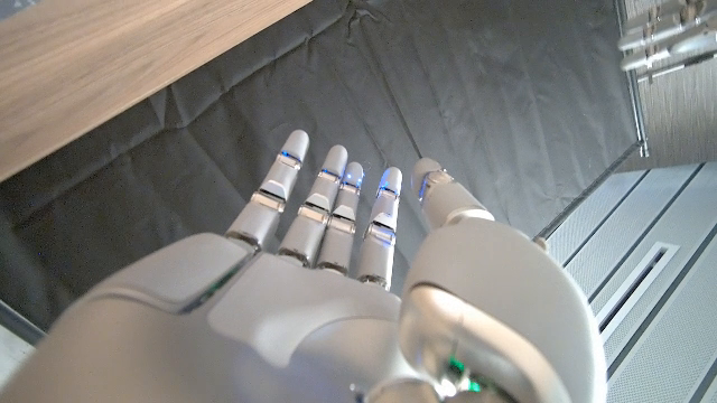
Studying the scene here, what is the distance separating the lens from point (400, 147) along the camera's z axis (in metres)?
0.591

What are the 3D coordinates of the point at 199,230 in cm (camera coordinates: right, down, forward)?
(-29.5, 3.9, 47.5)

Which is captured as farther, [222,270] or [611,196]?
[611,196]

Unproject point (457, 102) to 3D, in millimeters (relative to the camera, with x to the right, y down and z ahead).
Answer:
(262, -246, 626)

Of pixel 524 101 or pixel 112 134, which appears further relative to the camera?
pixel 524 101

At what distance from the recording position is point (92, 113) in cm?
36.2

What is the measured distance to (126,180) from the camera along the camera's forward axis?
1.396 ft

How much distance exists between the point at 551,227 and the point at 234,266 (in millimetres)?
1008

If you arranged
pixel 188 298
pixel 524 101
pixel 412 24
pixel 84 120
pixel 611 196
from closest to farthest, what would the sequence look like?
1. pixel 188 298
2. pixel 84 120
3. pixel 412 24
4. pixel 524 101
5. pixel 611 196

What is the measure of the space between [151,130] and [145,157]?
4.4 cm

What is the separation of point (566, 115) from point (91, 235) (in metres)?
1.187

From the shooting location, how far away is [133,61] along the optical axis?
1.052 ft

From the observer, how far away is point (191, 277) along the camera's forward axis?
6.0cm

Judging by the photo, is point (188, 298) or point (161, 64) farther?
point (161, 64)

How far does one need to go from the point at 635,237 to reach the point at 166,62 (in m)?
1.597

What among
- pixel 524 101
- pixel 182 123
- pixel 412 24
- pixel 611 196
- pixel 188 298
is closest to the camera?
pixel 188 298

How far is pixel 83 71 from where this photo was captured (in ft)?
0.921

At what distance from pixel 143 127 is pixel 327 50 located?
35.7 cm

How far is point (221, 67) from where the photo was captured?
1.471 ft

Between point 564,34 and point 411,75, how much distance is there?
519 millimetres

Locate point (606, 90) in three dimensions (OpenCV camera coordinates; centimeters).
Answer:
(82.0, -35.3, 80.6)

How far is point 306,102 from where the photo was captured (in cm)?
50.6

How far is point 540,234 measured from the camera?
803 millimetres
